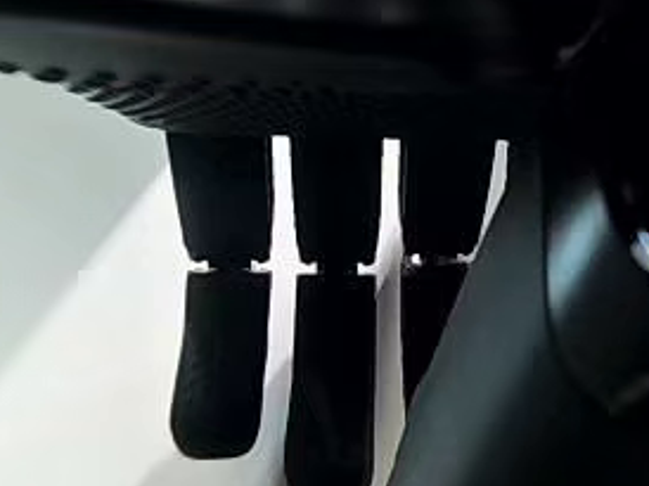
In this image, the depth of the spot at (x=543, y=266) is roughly 63 millimeters.
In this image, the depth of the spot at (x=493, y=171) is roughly 120 millimeters.
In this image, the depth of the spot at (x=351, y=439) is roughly 130 millimeters.
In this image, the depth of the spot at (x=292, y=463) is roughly 135 millimeters.
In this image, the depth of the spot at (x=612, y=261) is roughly 57 millimeters.
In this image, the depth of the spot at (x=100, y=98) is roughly 90 millimeters.
